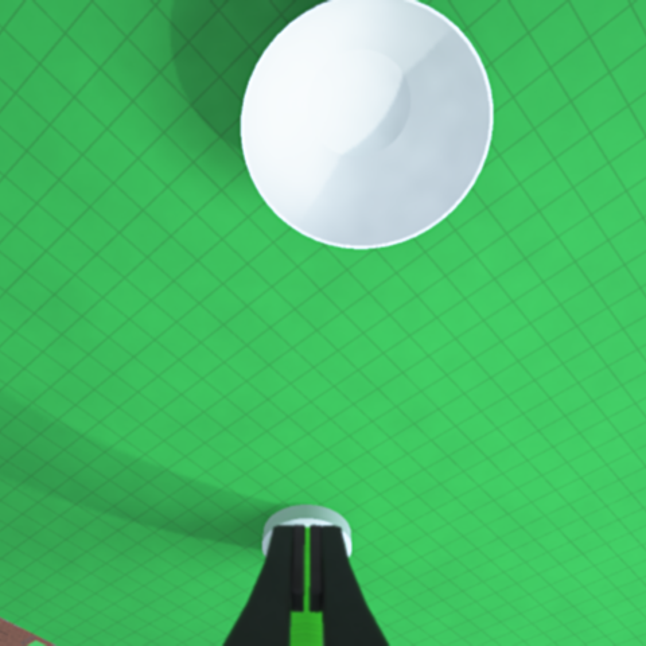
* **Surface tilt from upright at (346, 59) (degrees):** 89 deg
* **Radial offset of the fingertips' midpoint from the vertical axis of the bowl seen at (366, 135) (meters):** 0.03 metres
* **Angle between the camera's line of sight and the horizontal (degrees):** 57 deg
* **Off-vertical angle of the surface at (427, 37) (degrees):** 31 deg
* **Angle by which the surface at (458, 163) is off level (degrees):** 73 deg
